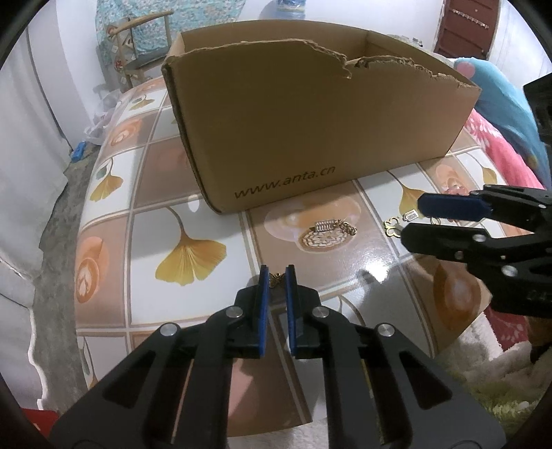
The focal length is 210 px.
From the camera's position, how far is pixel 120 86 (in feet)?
3.31

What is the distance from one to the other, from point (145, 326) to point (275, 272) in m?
0.10

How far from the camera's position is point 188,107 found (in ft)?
0.25

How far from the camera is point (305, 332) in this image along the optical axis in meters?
0.07

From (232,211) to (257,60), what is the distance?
10.3 cm

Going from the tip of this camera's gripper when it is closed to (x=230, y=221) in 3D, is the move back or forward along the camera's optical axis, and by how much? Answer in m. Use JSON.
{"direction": "forward", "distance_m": 0.020}

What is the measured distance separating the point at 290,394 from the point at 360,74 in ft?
0.58

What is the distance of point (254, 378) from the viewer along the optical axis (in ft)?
0.31

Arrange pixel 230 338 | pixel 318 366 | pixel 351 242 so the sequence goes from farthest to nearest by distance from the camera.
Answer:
1. pixel 351 242
2. pixel 318 366
3. pixel 230 338

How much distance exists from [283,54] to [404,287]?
0.507ft

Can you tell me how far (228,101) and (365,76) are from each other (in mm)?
72

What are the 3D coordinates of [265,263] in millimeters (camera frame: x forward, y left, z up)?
(135, 8, -28)

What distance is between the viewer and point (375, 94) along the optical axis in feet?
0.33

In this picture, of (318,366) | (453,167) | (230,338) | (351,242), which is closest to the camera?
(230,338)

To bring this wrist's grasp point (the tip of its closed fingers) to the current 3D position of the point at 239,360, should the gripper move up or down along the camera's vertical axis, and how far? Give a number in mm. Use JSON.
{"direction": "down", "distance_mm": 45}

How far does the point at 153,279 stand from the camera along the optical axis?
0.405 feet

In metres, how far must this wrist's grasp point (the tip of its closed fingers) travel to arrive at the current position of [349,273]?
0.05

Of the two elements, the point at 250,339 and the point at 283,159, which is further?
the point at 283,159

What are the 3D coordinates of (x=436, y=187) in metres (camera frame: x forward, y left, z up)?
(0.178, -0.170, 0.035)

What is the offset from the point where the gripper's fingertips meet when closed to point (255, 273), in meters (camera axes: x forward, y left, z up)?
(0.000, 0.014, 0.001)

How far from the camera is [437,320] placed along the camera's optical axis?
0.11 m

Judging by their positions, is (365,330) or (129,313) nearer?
(365,330)

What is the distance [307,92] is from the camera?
0.09m

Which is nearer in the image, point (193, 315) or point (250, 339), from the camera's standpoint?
point (250, 339)

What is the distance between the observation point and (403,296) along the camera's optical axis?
121 mm

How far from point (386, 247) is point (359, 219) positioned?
30 mm

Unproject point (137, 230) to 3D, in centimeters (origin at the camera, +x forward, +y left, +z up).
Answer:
(14.3, 11.3, -0.8)
